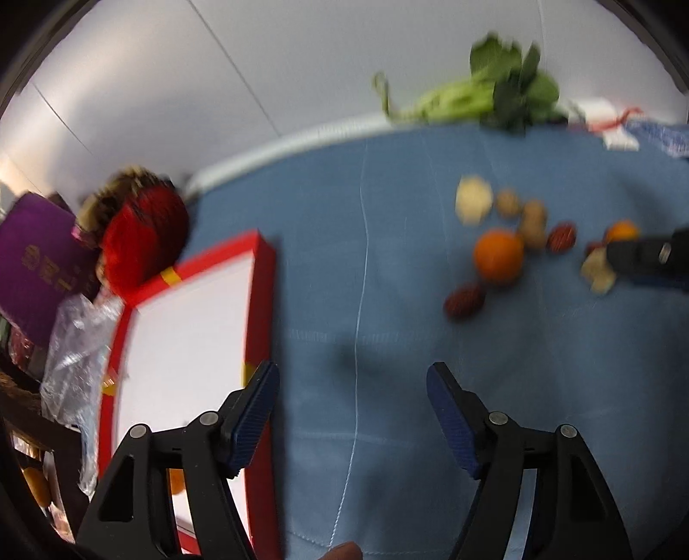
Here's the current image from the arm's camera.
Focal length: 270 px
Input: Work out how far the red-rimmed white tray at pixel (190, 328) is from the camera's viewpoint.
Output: 22 centimeters
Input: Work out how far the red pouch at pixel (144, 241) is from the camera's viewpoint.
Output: 24 centimeters
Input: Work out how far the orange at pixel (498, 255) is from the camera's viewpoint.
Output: 14 centimeters
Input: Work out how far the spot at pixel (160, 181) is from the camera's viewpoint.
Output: 28 centimeters
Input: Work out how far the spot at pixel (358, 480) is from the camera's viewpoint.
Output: 12 centimeters
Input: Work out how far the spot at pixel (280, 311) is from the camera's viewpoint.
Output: 20 centimeters
